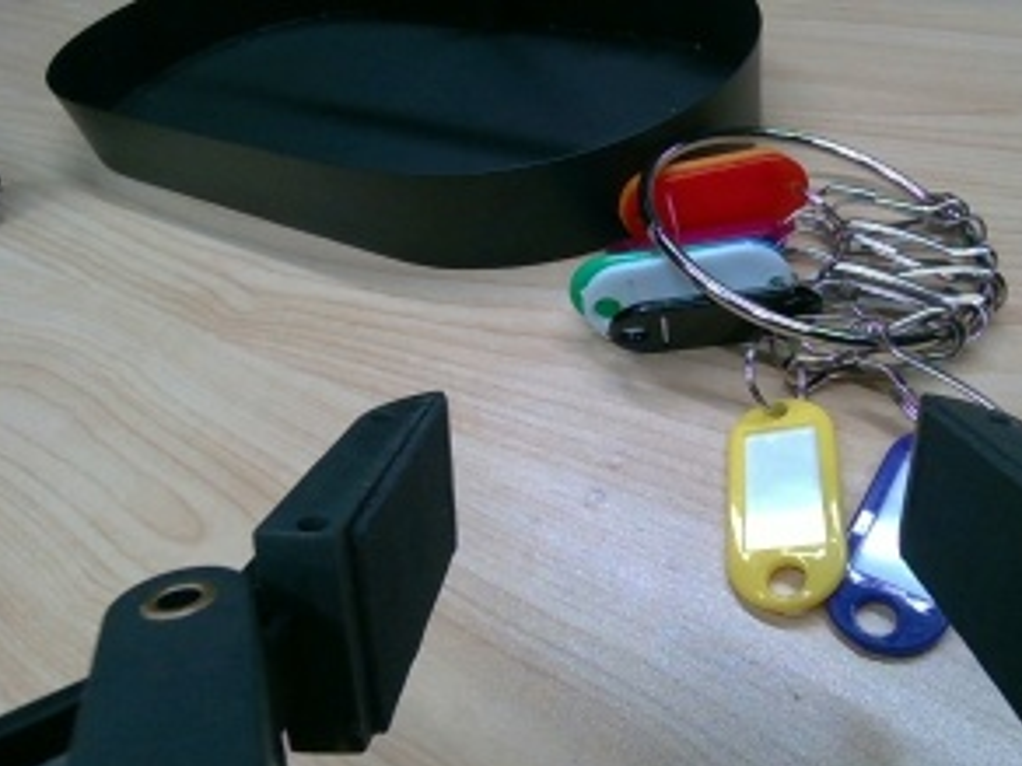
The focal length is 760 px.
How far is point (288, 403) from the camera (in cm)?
18.8
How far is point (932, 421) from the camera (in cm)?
9.2
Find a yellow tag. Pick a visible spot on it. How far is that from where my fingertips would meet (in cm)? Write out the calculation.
Where the fingertips would meet: at (678, 463), depth ≈ 11.2 cm
Yellow tag: at (785, 540), depth ≈ 13.7 cm
Ahead = object depth - fingertip depth = 13.7 - 11.2 = 2.5 cm
Right of the fingertips ≈ 2.1 cm
Down from the fingertips ≈ 1.5 cm
Total distance = √(ahead² + right² + down²) = √(2.5² + 2.1² + 1.5²) = 3.6 cm
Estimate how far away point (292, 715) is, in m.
0.07
